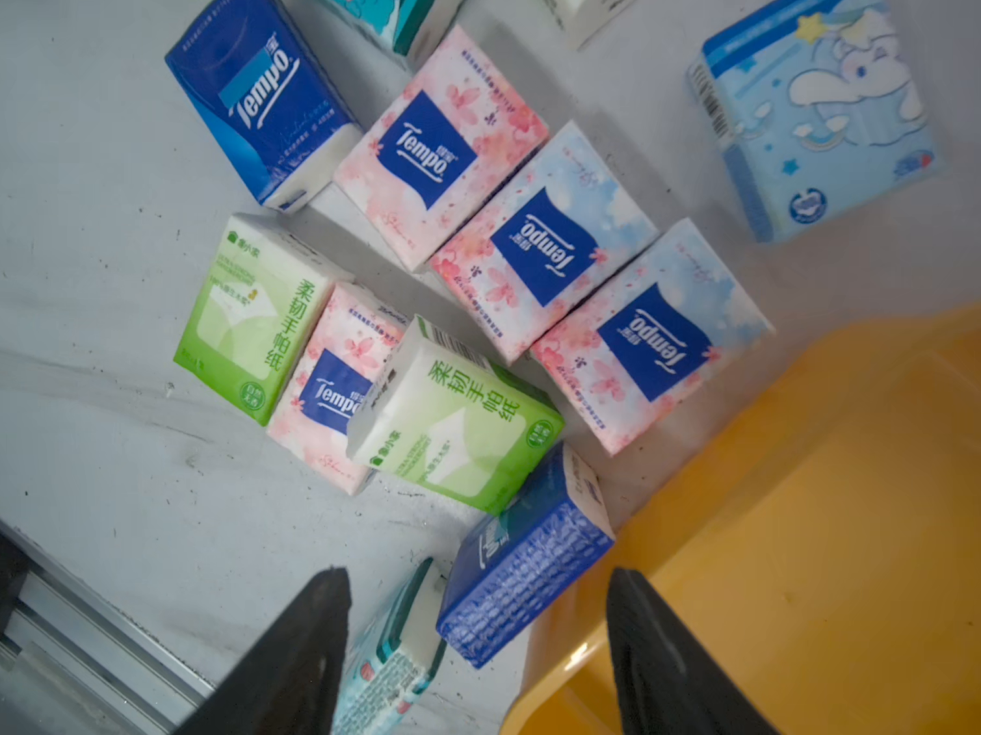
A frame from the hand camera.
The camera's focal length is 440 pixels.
Prompt: How far apart are the jaw tips and the blue pack at (522, 556) (millimeters)?
Response: ~69 mm.

